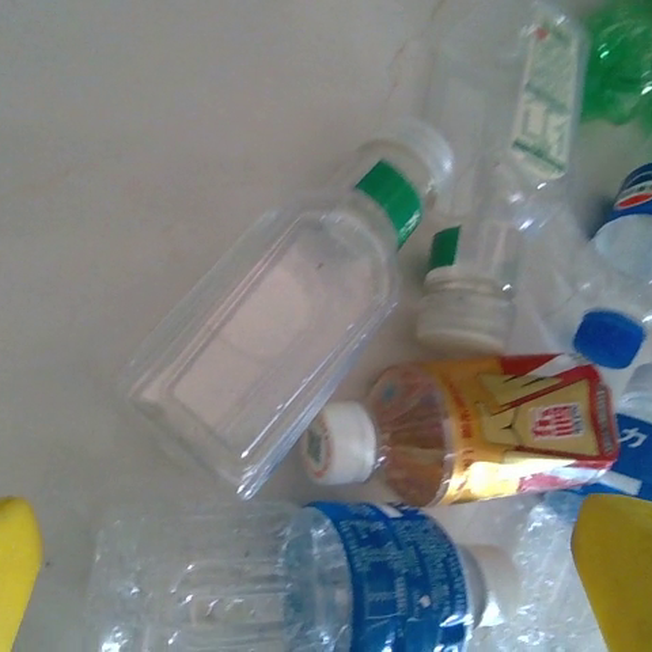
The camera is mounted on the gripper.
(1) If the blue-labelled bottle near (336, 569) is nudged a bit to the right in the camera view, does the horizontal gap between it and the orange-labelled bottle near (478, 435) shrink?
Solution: Yes.
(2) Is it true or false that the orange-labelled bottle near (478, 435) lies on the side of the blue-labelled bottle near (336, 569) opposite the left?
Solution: True.
